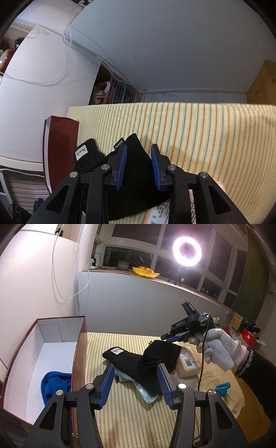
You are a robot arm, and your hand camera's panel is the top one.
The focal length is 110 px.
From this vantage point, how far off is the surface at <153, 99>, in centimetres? About 83.6 cm from the camera.
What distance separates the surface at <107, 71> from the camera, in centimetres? About 65.5 cm from the camera.
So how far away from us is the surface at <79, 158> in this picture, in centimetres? Maybe 19.9 cm.
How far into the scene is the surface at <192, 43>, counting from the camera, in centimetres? It's about 31.9 cm away.
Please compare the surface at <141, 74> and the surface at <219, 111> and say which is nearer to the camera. The surface at <219, 111>, I think.
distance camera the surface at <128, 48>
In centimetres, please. Close to 43.3 cm.
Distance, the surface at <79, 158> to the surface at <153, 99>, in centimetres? About 73.0 cm apart.
